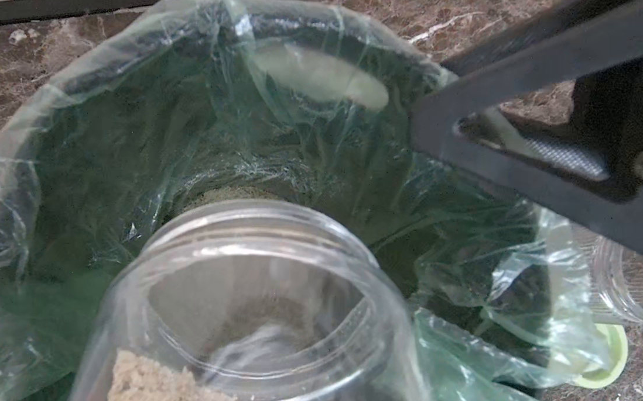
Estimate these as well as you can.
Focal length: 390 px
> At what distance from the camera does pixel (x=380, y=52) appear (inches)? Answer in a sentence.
The camera is separated from pixel (x=380, y=52) by 7.0 inches.
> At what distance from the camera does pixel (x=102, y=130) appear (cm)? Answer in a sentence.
Pixel (x=102, y=130) is at a depth of 14.4 centimetres.
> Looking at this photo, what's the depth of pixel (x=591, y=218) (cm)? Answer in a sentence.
The estimated depth of pixel (x=591, y=218) from the camera is 13.2 centimetres.
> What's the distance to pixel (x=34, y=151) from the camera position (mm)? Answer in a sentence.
Along the camera's viewing axis, pixel (x=34, y=151) is 122 millimetres out.
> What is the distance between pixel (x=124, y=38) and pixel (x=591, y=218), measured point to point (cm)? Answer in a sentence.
Pixel (x=124, y=38) and pixel (x=591, y=218) sit about 15.7 centimetres from each other.
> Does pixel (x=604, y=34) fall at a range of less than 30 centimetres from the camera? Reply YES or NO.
YES
